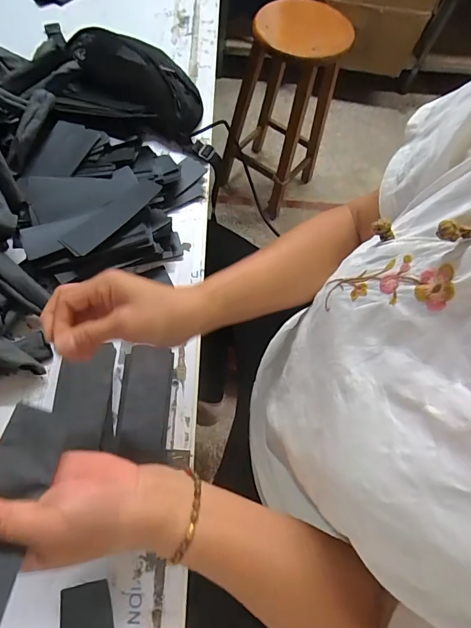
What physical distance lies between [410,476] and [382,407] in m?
0.039

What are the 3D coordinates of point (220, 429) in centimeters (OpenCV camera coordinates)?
(-5.1, 35.4, 123.9)

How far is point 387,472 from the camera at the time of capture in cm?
23.1

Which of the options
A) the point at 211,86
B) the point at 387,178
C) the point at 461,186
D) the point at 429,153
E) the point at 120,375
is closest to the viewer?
the point at 461,186

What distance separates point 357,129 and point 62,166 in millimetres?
1627

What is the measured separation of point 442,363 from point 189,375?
12.48 inches

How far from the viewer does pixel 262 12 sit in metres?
1.070

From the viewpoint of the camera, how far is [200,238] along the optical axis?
22.95 inches

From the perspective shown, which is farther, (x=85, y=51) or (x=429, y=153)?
(x=85, y=51)

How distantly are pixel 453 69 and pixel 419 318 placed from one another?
214.1 centimetres

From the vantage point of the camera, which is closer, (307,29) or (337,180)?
(307,29)

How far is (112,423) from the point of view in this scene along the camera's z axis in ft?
1.476

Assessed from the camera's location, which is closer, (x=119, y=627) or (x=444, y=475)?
(x=444, y=475)

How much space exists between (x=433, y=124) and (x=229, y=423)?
1058mm

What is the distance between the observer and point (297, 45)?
1.124 m

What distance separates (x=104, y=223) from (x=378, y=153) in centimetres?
155.5

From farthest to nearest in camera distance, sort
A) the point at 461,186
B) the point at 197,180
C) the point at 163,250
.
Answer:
1. the point at 197,180
2. the point at 163,250
3. the point at 461,186

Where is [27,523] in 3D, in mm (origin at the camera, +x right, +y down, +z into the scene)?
(-126, 126, 234)

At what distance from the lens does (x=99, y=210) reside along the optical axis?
21.21 inches

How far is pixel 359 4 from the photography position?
1.409 metres

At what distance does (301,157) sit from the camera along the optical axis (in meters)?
1.618

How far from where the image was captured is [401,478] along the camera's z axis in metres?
0.225

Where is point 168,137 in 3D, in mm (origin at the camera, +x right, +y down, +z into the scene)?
(-113, -295, 636)
